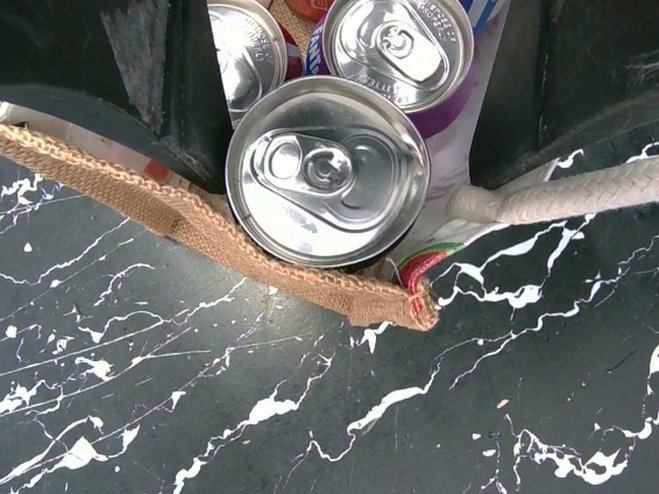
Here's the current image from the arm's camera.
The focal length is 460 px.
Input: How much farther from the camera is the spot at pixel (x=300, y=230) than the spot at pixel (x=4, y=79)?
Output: about 0.074 m
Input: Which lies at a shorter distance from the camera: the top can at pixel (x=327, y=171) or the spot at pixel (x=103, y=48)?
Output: the spot at pixel (x=103, y=48)
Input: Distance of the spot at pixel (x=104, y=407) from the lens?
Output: about 0.260 m
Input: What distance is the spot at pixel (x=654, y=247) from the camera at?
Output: about 0.276 m
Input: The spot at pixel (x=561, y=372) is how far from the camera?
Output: about 0.268 m
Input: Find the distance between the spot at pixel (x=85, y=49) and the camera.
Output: about 0.062 m
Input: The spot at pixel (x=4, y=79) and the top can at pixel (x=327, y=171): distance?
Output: about 0.080 m
